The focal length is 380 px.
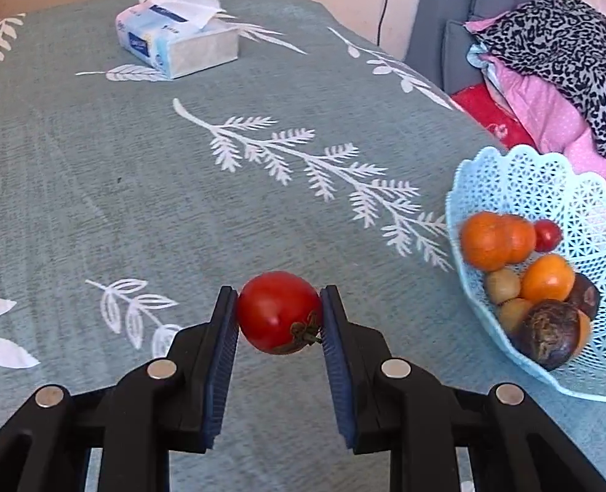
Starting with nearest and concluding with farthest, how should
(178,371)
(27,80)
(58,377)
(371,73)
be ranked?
(178,371) → (58,377) → (27,80) → (371,73)

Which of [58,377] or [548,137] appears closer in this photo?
[58,377]

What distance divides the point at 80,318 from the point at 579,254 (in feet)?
1.222

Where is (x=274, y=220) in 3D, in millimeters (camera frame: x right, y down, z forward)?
(-19, -17, 253)

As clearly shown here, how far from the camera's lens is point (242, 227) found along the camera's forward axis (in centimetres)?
24.3

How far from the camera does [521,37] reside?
47.73 inches

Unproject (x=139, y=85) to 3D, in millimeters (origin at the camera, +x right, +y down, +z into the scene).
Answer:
(-159, -154, 321)

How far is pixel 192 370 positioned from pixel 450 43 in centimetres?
169.8

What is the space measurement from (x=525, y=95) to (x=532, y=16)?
0.432m

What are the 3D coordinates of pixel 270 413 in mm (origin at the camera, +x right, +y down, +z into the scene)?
(-15, 82, 171)

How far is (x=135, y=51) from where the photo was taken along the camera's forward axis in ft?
1.168

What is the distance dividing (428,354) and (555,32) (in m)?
1.658

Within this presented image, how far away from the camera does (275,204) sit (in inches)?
10.27

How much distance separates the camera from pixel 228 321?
0.341ft

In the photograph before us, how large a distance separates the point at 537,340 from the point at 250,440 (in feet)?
0.519

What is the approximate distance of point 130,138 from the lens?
0.906ft

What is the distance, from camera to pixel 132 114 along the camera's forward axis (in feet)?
0.961

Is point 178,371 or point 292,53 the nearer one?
point 178,371

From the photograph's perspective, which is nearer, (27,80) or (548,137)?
(27,80)

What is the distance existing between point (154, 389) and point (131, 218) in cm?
18.3

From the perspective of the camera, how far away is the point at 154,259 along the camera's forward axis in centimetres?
21.5

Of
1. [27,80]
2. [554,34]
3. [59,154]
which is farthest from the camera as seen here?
[554,34]

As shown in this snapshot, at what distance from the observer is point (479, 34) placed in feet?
4.197
